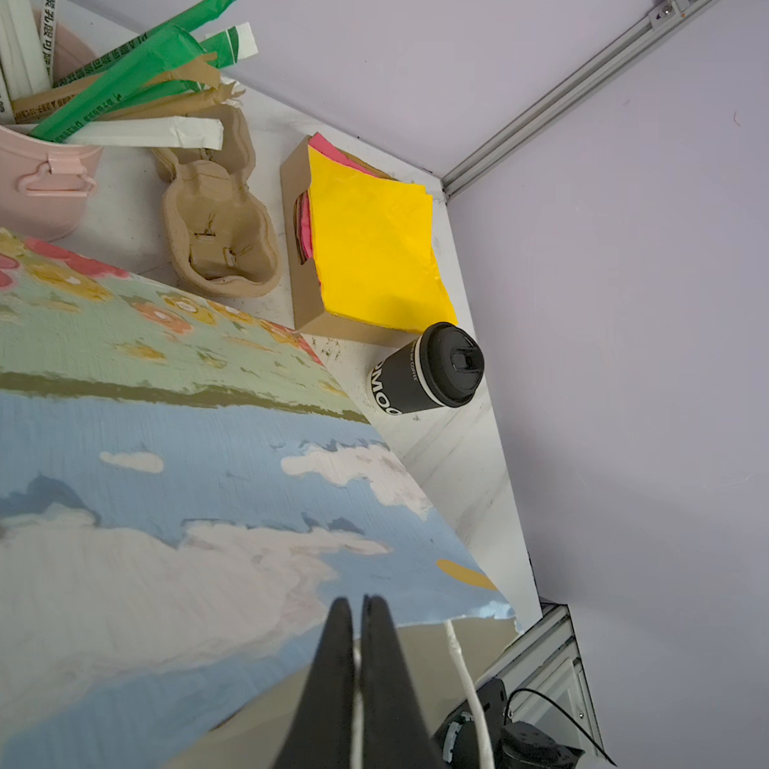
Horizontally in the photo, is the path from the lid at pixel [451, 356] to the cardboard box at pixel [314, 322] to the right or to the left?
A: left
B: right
A
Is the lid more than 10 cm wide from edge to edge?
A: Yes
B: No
B
